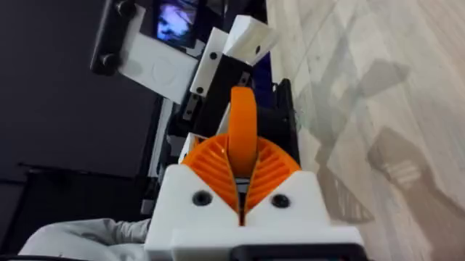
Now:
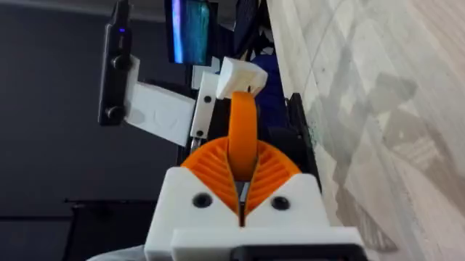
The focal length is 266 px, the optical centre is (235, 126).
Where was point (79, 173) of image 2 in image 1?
[38, 139]
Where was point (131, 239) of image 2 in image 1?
[88, 212]
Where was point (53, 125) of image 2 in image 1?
[13, 83]
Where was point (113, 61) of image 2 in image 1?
[117, 5]
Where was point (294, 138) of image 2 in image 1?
[280, 119]
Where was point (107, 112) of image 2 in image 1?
[103, 58]
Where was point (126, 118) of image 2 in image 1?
[120, 69]
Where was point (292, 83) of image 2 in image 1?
[283, 69]
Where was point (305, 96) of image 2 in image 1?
[295, 82]
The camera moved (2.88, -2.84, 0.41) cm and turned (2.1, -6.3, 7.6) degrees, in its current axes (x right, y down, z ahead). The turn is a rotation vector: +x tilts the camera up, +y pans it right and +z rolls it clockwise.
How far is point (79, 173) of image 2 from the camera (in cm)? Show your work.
Same point in image 1: (38, 139)
Lens distortion: small
Corrected for the turn = (38, 139) rotated by (-2.1, 6.3, -7.6) degrees = (83, 170)
Parallax in x = 83 − 79 = 4 px, too small to triangulate
Depth by eye ≈ 210.0 cm
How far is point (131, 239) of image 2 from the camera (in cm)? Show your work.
Same point in image 1: (88, 212)
Lens distortion: small
Corrected for the turn = (88, 212) rotated by (-2.1, 6.3, -7.6) degrees = (135, 234)
Parallax in y = 234 − 239 = -5 px, too small to triangulate
Depth by eye ≈ 184.9 cm
